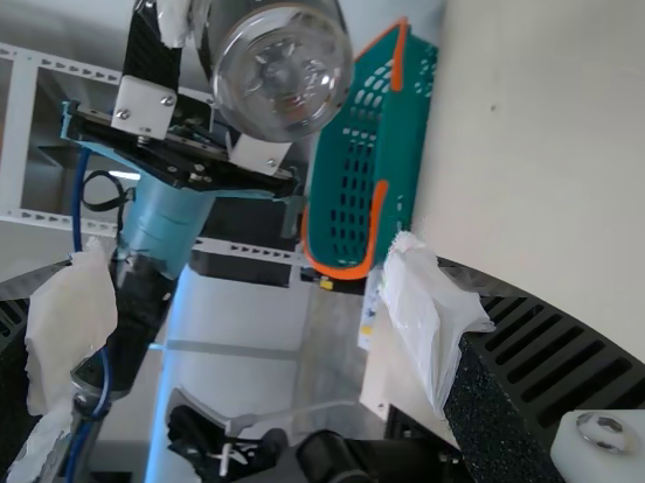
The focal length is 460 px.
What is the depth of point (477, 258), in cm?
50.7
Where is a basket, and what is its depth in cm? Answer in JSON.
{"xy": [351, 167], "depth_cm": 87.0}
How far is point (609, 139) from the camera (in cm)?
37.5
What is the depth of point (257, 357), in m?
2.747
